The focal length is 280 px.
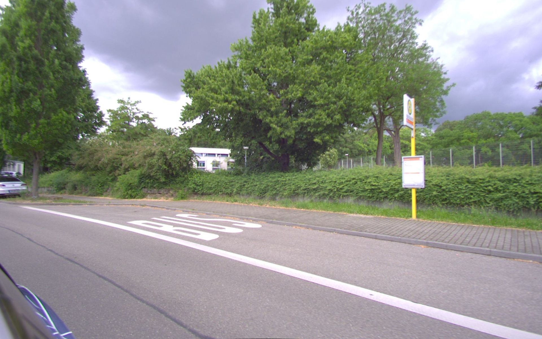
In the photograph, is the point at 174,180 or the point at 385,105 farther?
the point at 385,105

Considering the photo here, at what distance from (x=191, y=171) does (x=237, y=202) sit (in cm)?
435

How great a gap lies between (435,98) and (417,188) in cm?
989

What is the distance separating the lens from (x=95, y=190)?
691 inches

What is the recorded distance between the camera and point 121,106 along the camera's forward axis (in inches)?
2258

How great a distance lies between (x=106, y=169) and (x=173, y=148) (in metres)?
4.72

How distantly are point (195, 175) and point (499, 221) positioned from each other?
12514 mm

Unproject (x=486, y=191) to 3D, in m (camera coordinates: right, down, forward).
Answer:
(6.20, 0.63, 7.93)

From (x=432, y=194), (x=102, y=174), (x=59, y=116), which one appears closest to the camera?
(x=432, y=194)

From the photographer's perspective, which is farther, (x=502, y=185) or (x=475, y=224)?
(x=502, y=185)

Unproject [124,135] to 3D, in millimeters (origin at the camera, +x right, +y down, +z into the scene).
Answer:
(-29169, -6522, 57535)

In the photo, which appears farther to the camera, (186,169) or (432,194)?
(186,169)

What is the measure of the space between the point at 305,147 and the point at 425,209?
7564 millimetres

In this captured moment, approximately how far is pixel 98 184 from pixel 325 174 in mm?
14519

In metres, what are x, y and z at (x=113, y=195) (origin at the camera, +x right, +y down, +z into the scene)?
(-9.07, 1.53, 16.62)

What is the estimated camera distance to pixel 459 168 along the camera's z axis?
9.27 metres

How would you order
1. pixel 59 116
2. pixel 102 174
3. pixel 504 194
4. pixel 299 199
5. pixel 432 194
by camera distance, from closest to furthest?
pixel 504 194 → pixel 432 194 → pixel 299 199 → pixel 59 116 → pixel 102 174

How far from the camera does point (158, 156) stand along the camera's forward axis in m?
14.7

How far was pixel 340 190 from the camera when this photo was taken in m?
11.0

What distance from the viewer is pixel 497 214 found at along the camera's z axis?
23.8ft

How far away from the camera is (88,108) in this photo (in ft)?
92.4

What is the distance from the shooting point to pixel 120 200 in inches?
603

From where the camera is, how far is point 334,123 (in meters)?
12.1
